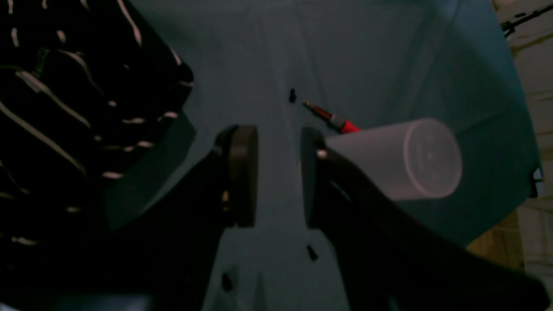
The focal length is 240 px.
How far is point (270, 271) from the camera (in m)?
0.25
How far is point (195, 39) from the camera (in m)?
0.26
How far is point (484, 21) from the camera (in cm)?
57.4
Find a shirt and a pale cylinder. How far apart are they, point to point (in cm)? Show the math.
Shirt: at (65, 108), depth ≈ 19.0 cm
Pale cylinder: at (398, 160), depth ≈ 18.8 cm
Difference across the image ≈ 27.1 cm
Depth difference = 19.0 - 18.8 = 0.2 cm
Distance = sqrt(difference across the image^2 + depth difference^2) = sqrt(27.1^2 + 0.2^2) = 27.1 cm
